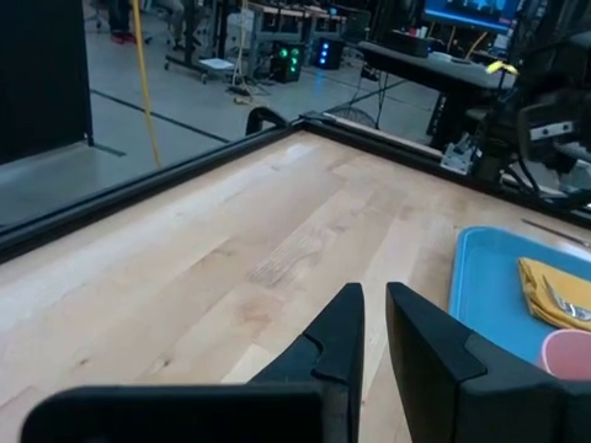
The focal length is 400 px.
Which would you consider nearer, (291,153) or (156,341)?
(156,341)

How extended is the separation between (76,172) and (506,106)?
2.20m

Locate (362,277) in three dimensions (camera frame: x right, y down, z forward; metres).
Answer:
(0.070, 0.058, 0.408)

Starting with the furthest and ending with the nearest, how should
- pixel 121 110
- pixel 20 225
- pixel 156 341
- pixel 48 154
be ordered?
pixel 121 110
pixel 48 154
pixel 20 225
pixel 156 341

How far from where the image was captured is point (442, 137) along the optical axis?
116.4cm

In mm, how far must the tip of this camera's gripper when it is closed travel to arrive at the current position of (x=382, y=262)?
340

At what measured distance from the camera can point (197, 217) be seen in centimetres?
45.3

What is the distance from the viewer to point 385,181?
0.65m

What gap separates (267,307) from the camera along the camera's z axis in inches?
13.68

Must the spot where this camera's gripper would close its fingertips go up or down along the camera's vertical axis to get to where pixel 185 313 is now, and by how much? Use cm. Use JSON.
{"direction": "down", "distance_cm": 5.3}

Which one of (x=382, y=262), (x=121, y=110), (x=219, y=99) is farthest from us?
(x=219, y=99)

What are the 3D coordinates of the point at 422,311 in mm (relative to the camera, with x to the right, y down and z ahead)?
(27, 19, 83)

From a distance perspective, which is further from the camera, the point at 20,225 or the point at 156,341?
the point at 20,225

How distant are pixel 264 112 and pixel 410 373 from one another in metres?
0.73

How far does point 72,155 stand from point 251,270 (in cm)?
238.3

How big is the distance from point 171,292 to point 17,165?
2298 millimetres

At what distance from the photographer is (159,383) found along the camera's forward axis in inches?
10.58

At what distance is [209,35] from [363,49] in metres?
3.75

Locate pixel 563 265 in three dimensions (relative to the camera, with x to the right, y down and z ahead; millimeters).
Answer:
(350, 57, 486)

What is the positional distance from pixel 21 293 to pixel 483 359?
349 millimetres

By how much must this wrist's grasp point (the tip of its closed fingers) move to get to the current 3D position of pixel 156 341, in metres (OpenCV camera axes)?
(-0.120, 0.067, 0.191)

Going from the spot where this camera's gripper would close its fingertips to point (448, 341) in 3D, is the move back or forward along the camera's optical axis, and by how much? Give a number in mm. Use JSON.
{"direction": "back", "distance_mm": 40}

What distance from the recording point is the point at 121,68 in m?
4.14

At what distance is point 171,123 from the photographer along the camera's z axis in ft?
10.22

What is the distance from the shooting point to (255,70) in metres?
4.55

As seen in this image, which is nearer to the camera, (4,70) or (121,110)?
(4,70)

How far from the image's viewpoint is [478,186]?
698 mm
